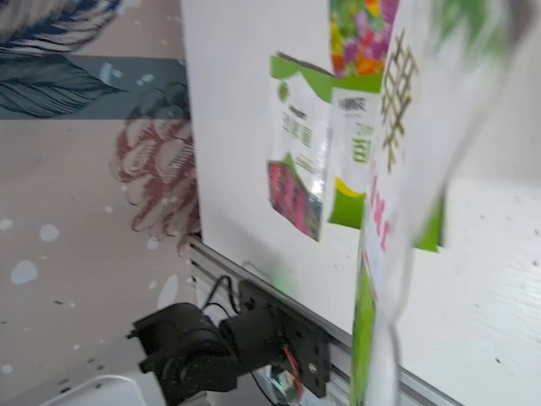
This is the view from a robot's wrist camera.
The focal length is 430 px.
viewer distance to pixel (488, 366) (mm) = 258
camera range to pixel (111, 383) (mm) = 412
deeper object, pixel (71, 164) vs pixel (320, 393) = pixel (71, 164)
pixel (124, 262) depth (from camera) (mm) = 757
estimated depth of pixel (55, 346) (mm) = 731
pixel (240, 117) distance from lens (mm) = 543
